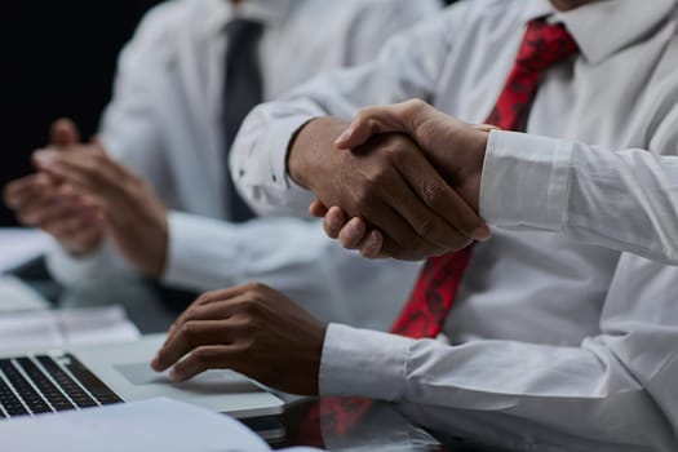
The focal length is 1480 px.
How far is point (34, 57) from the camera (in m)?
3.043
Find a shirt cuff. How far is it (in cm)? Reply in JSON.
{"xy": [269, 164], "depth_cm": 161.6}
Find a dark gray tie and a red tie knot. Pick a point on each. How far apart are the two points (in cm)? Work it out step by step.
Dark gray tie: at (239, 96), depth ≈ 229.1 cm
Red tie knot: at (545, 45), depth ≈ 158.1 cm
Gap in the image plane ≈ 37.4 cm
Depth gap = 229.1 - 158.1 = 71.0 cm
Total distance = sqrt(gap in the image plane^2 + depth gap^2) = sqrt(37.4^2 + 71.0^2) = 80.2 cm
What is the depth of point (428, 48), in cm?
176.7
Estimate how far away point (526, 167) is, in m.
1.353
